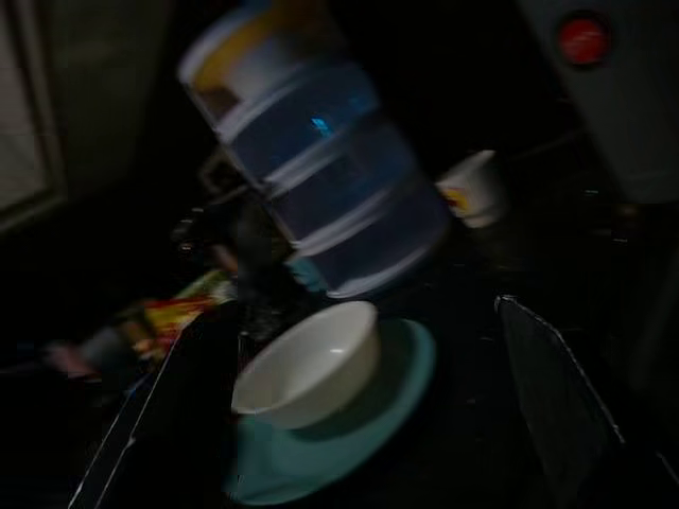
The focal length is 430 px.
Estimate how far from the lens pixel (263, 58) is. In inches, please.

~22.7 inches

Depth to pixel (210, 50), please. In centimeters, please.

~57.6 centimeters

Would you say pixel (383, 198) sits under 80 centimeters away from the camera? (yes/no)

yes

